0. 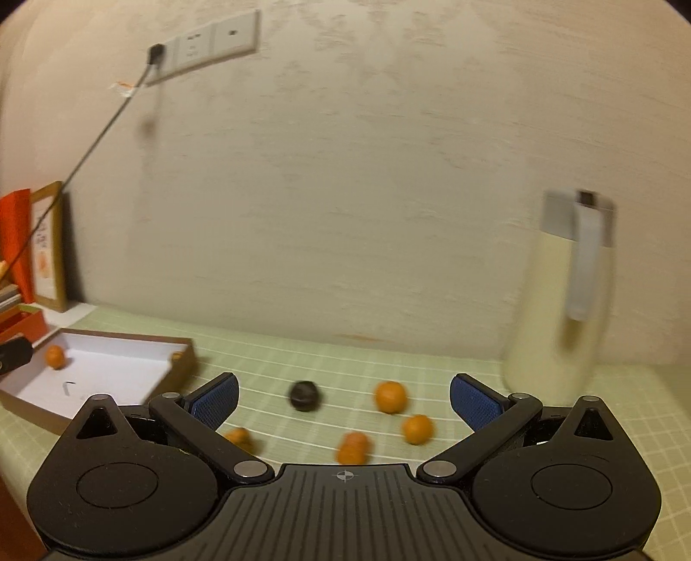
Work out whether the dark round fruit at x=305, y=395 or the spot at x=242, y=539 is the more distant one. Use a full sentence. Of the dark round fruit at x=305, y=395 and the spot at x=242, y=539, the more remote from the camera is the dark round fruit at x=305, y=395.
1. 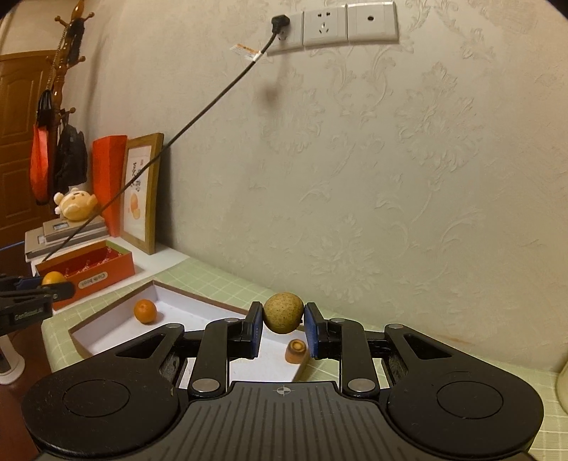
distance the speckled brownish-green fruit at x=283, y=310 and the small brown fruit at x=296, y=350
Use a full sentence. distance from the speckled brownish-green fruit at x=283, y=310 to the small brown fruit at x=296, y=350 is roughly 0.249 m
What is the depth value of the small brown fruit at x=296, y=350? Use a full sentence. The z-distance from the camera to the small brown fruit at x=296, y=350 is 0.353 m.
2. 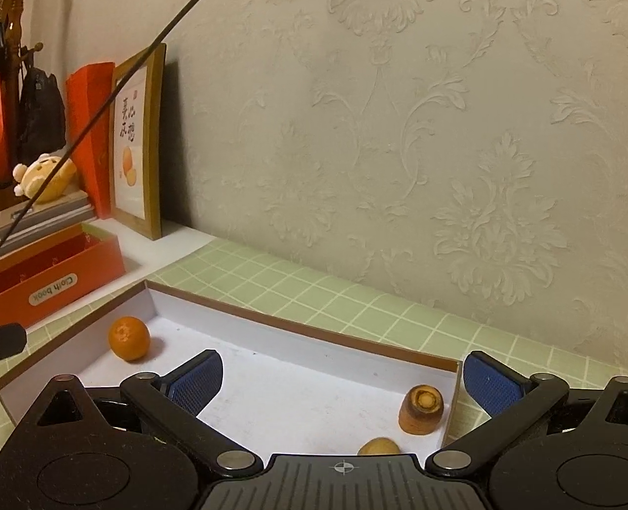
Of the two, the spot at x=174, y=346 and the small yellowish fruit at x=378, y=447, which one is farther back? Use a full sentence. Ranking the spot at x=174, y=346 and the small yellowish fruit at x=378, y=447 by depth, the farther comes out as the spot at x=174, y=346.
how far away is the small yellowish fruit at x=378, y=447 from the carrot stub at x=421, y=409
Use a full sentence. The distance separating the carrot stub at x=421, y=409 and the small yellowish fruit at x=378, y=447 is roughly 0.041 m.
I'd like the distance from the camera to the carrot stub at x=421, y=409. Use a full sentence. The distance from the camera to the carrot stub at x=421, y=409 comes out to 0.223 m.
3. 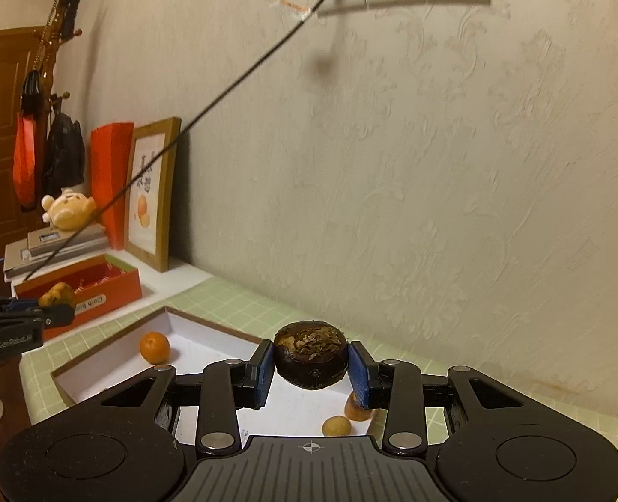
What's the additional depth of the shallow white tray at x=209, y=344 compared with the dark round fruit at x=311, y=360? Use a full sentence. From the viewpoint, the shallow white tray at x=209, y=344 is farther than the dark round fruit at x=311, y=360 by approximately 0.291 m.
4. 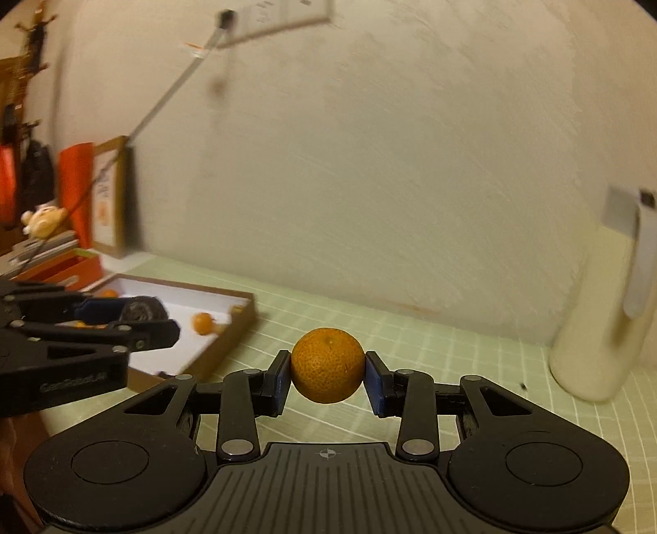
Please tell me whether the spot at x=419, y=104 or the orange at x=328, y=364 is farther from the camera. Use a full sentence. For the spot at x=419, y=104 versus the orange at x=328, y=364, the deeper object is the spot at x=419, y=104.
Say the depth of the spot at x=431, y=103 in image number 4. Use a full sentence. Along the camera's viewing axis, the spot at x=431, y=103 in image number 4 is 0.392 m out.
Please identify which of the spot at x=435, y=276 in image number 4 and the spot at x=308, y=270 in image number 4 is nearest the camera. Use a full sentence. Of the spot at x=435, y=276 in image number 4 and the spot at x=308, y=270 in image number 4, nearest the camera position is the spot at x=435, y=276 in image number 4.
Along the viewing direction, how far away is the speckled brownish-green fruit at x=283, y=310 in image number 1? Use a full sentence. The distance between the lens and the speckled brownish-green fruit at x=283, y=310 in image number 1 is 0.133 m.
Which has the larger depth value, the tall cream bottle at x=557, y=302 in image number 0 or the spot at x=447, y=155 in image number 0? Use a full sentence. Of the tall cream bottle at x=557, y=302 in image number 0 and the spot at x=447, y=155 in image number 0, the camera is farther from the spot at x=447, y=155 in image number 0.
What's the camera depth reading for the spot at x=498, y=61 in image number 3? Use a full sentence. Along the camera's viewing axis, the spot at x=498, y=61 in image number 3 is 0.289 m out.
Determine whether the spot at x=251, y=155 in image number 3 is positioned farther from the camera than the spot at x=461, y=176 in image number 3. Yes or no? Yes
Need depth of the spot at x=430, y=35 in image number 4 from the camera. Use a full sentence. The camera is separated from the spot at x=430, y=35 in image number 4 by 0.350 m.
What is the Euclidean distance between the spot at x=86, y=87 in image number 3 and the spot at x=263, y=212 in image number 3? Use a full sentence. The 3D distance between the spot at x=86, y=87 in image number 3 and the spot at x=263, y=212 in image number 3 comes to 1.368 m.
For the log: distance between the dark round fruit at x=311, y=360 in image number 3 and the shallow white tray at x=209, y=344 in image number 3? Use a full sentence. The direct distance between the dark round fruit at x=311, y=360 in image number 3 and the shallow white tray at x=209, y=344 in image number 3 works out to 0.334 m.
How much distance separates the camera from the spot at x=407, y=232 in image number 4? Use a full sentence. The photo places the spot at x=407, y=232 in image number 4 at a depth of 0.477 m.
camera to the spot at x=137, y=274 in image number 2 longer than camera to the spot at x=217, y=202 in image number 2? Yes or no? No
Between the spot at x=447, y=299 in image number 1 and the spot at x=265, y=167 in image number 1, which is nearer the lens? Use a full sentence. Of the spot at x=265, y=167 in image number 1 and the spot at x=447, y=299 in image number 1, the camera is closer to the spot at x=447, y=299 in image number 1.
